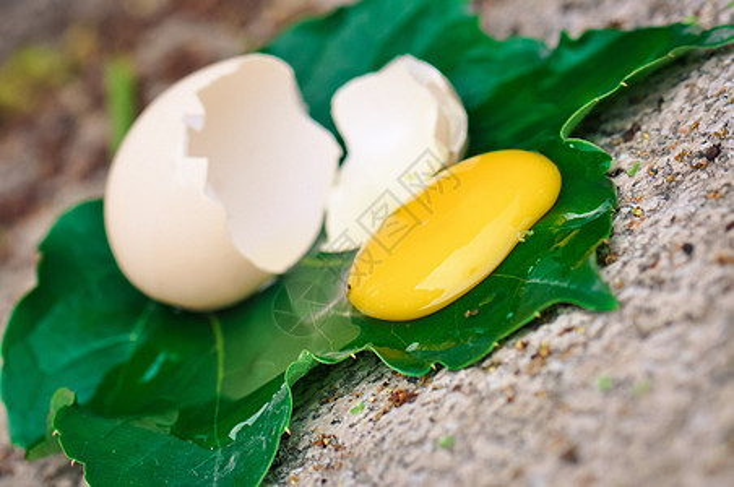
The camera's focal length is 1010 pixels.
Between the raw egg near <452, 234> and the cracked eggshell near <220, 184>, the more distant from the lens is the cracked eggshell.
The real-world width of the cracked eggshell near <220, 184> is close to 41 millimetres.
